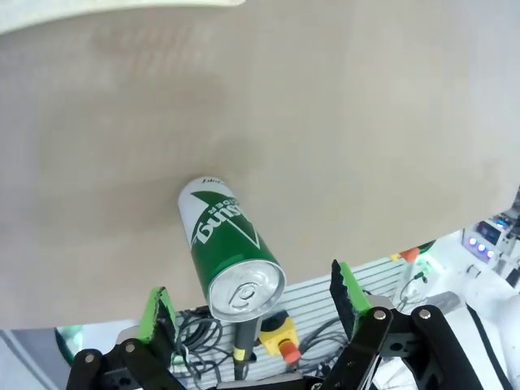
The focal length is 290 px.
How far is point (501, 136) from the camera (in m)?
0.448
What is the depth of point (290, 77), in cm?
26.1
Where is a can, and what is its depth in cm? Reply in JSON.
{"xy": [240, 275], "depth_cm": 16.4}
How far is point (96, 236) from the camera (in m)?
0.260
